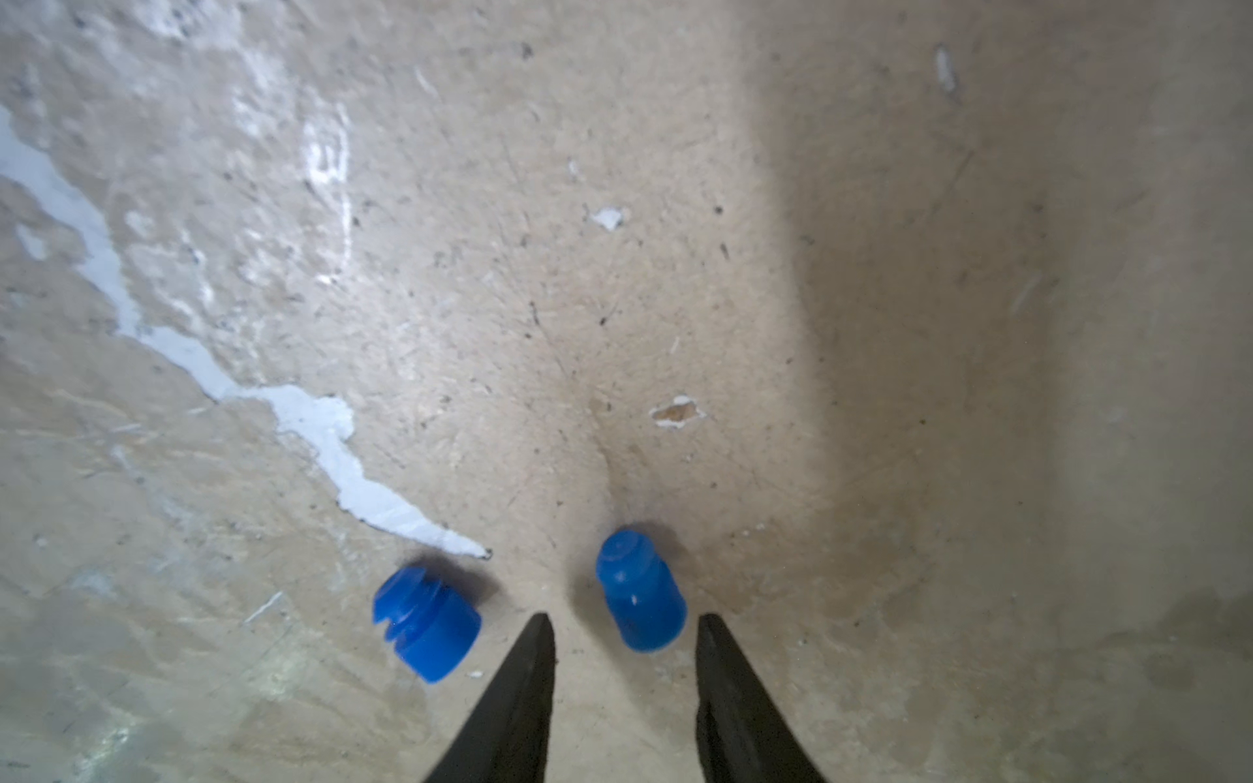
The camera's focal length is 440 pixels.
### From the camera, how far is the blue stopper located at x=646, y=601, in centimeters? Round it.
9 cm

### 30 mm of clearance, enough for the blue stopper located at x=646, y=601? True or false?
True

